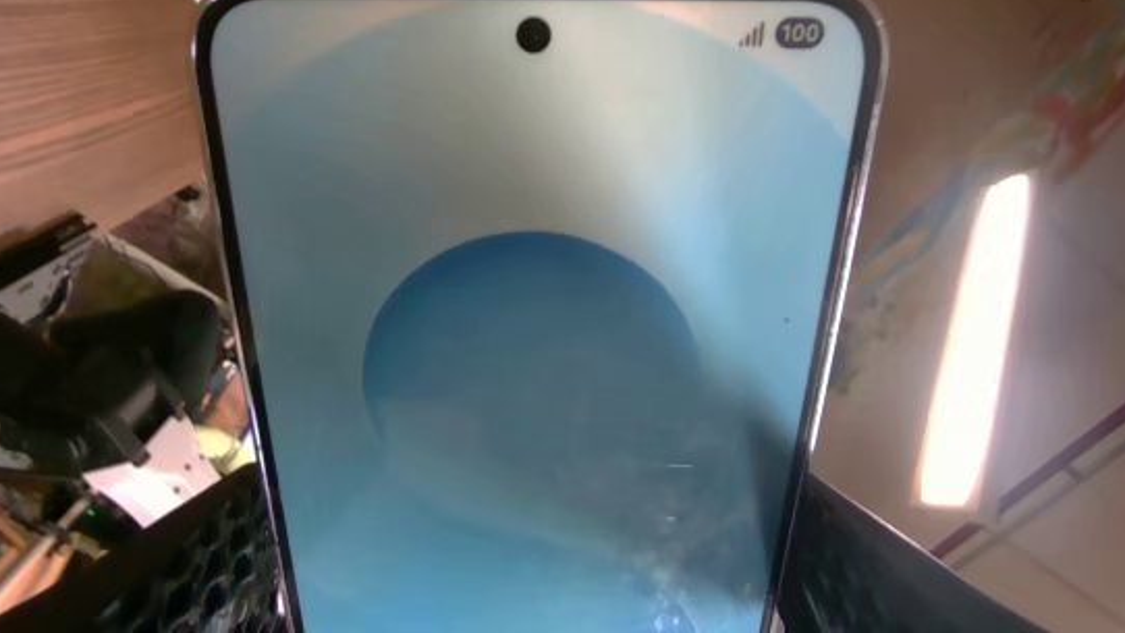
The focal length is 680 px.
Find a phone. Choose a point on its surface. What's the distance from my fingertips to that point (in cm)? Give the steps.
Where the fingertips would meet: pixel (525, 499), depth ≈ 9.5 cm
Phone: pixel (538, 164), depth ≈ 7.3 cm
Forward = object depth - fingertip depth = 7.3 - 9.5 = -2.2 cm
Right of the fingertips ≈ 0.2 cm
Down from the fingertips ≈ -4.4 cm
Distance = √(forward² + right² + down²) = √((-2.2)² + 0.2² + (-4.4)²) = 4.9 cm
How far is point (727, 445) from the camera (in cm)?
8.6
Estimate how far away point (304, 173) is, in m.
0.073
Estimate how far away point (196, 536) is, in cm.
7.1
